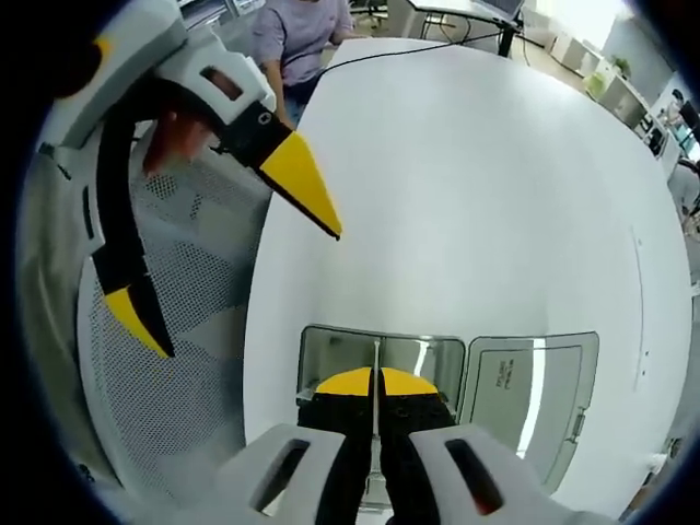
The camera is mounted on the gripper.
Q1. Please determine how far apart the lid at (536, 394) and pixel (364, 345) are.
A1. 15.5 cm.

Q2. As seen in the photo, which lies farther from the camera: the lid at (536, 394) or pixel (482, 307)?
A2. Pixel (482, 307).

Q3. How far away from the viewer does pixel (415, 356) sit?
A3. 18.6 cm.

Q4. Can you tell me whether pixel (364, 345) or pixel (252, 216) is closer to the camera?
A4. Pixel (364, 345).

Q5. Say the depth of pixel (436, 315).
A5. 19.7 cm.

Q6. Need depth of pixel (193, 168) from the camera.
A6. 15.9 cm.

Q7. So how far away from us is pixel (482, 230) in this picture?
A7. 21.3 cm.

